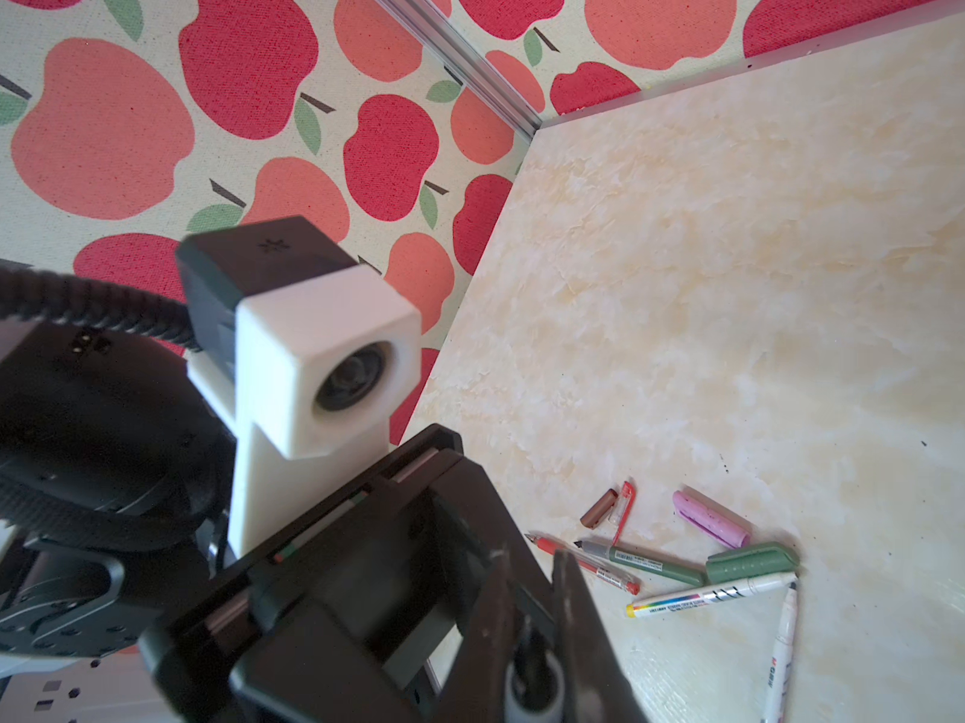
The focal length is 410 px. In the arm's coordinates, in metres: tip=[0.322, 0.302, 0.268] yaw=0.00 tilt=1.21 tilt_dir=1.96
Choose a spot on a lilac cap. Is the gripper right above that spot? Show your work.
Lilac cap: at (692, 510)
Going straight down, the gripper lands at: (821, 602)
Error right in the picture ≈ -0.063 m
Error up in the picture ≈ 0.058 m
Picture right, in the arm's axes = (cos(yaw), sin(yaw)) = (cos(0.00), sin(0.00)) = (1.000, 0.000)
Picture up, in the arm's axes = (-sin(yaw), cos(yaw)) = (0.000, 1.000)
Move = error right × picture right + error up × picture up = -0.063 × (1.000, 0.000) + 0.058 × (0.000, 1.000) = (-0.063, 0.058) m
Target = tip + move = (0.322, 0.302) + (-0.063, 0.058) = (0.259, 0.360) m
Distance to move = √((-0.063)² + 0.058²) = 0.086 m
Lined up (within 0.02 m)? 0.086 ≥ 0.02, so no
